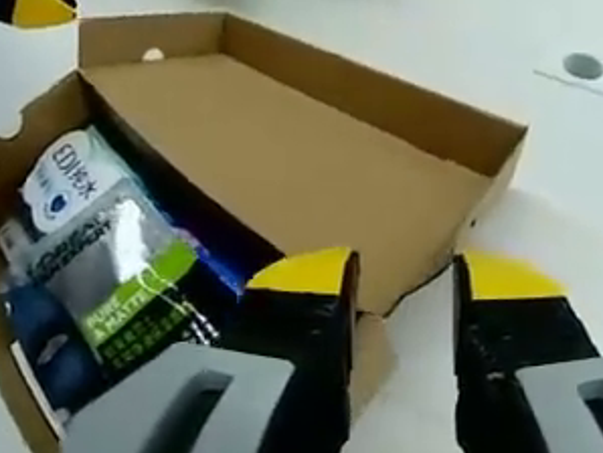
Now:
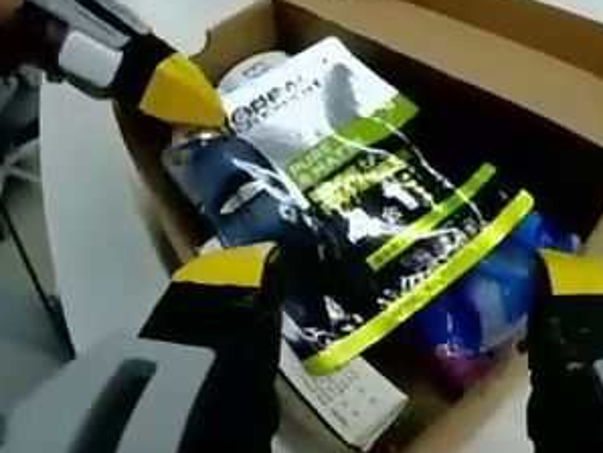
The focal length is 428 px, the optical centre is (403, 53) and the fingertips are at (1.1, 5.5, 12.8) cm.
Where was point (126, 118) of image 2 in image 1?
out of view
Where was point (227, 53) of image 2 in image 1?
[40, 136]
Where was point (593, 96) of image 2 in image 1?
[398, 173]
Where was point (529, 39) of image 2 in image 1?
[344, 103]
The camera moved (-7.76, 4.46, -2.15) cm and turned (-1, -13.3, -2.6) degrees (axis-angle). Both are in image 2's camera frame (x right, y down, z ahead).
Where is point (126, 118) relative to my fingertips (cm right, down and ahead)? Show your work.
Match in image 1: out of view, so can't triangulate
Depth by eye ≈ 24.5 cm
Right of the camera ≈ -18.9 cm
Down from the camera ≈ 4.4 cm
From the fingertips = (right, down, depth) - fingertips = (-18.9, 4.4, 24.5) - (1.1, 5.5, 12.8) = (-20.0, -1.1, 11.7) cm
Would closing now pinch that exact spot? no
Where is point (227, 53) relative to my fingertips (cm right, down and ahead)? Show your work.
Match in image 1: (40, 136)
Lens distortion: too large to triangulate
Depth by eye ≈ 31.4 cm
Right of the camera ≈ -13.8 cm
Down from the camera ≈ 0.0 cm
From the fingertips = (right, down, depth) - fingertips = (-13.8, 0.0, 31.4) - (1.1, 5.5, 12.8) = (-14.9, -5.5, 18.6) cm
Would closing now pinch that exact spot? no
